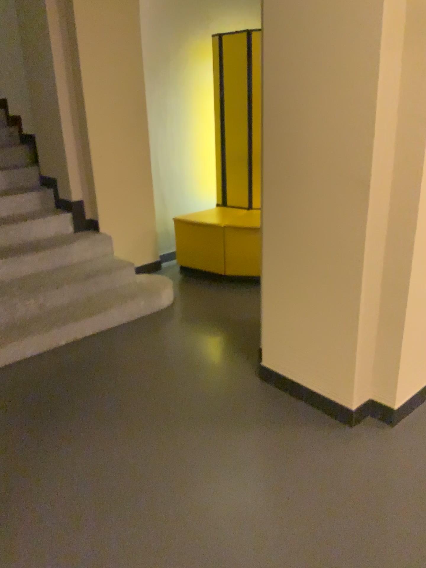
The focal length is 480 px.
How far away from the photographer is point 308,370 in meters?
2.27

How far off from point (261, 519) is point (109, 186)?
112 inches

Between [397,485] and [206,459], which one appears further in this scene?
[206,459]

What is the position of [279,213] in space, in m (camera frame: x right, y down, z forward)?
(0.31, -0.29, 2.15)

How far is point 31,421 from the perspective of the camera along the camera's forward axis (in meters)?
2.27

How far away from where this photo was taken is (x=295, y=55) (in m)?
1.89

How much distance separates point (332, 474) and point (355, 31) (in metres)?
1.66

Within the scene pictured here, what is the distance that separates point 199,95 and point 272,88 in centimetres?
241

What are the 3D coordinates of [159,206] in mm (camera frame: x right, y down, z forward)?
(-473, -646, 4297)

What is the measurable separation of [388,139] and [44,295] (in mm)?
2358

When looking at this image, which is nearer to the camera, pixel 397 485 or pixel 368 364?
pixel 397 485

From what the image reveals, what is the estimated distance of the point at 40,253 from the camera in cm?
350

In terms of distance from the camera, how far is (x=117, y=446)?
2084mm

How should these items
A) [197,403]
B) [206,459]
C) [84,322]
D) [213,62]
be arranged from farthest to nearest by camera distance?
[213,62] → [84,322] → [197,403] → [206,459]

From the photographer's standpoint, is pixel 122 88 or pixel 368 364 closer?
pixel 368 364

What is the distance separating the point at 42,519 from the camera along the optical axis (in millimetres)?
1725

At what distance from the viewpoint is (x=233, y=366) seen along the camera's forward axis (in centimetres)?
268

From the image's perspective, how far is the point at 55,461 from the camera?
2008mm

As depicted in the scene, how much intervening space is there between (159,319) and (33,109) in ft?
6.79

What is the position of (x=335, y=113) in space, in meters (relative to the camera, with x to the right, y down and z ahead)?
(0.47, -0.63, 1.81)

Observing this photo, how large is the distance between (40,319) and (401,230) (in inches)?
87.1

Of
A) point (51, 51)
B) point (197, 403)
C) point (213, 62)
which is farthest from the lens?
point (213, 62)

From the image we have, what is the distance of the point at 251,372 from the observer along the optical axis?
2.60 meters
